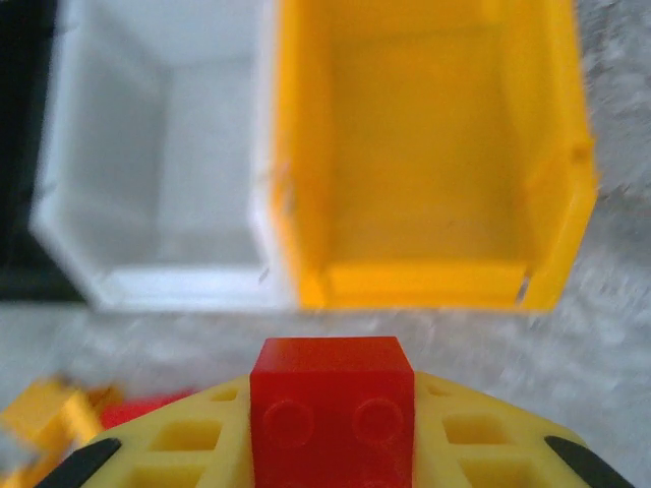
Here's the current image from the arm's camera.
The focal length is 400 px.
The camera depth at the red lego at pixel (332, 402) is 7 centimeters.
Looking through the camera, the spot at (64, 212) is about 19 centimeters away.
The camera is separated from the spot at (636, 287) by 20 centimeters.
The image puts the spot at (51, 16) at a depth of 21 centimeters.
The real-world distance between the red lego at pixel (332, 402) and the spot at (24, 277) is approximately 24 centimeters.
